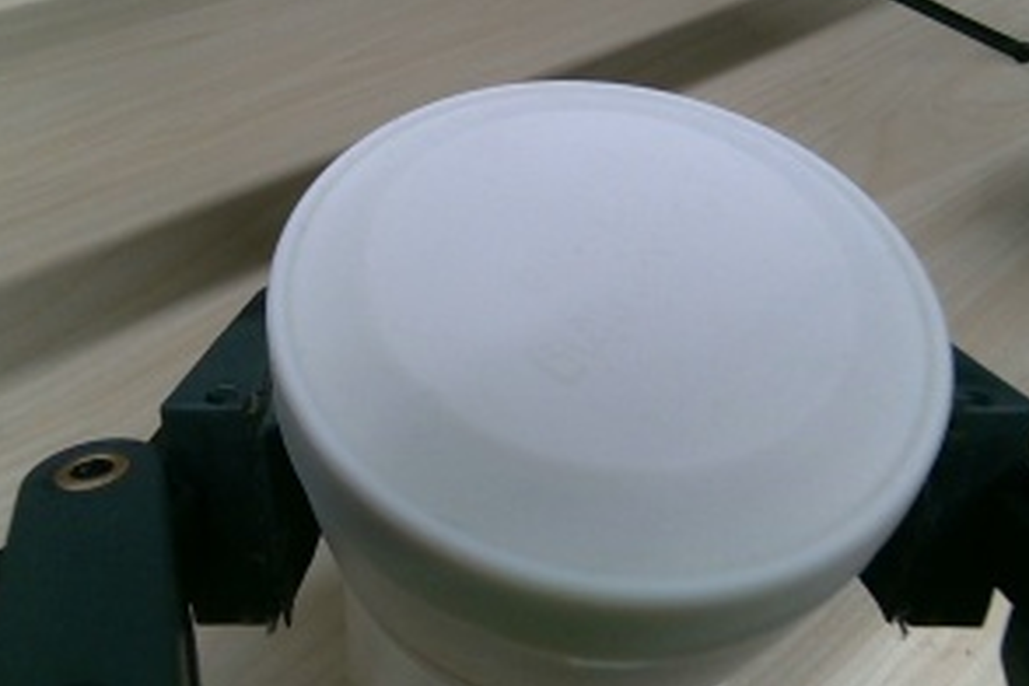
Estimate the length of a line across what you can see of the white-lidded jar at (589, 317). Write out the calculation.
Actual span ≈ 6.6 cm
Endpoints: (496, 88), (731, 665)
Span in pixels = √((731 - 496)² + (665 - 88)²) = 623 px
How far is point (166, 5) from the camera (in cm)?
36.5
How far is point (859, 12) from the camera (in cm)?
38.2
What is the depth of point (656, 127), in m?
0.089
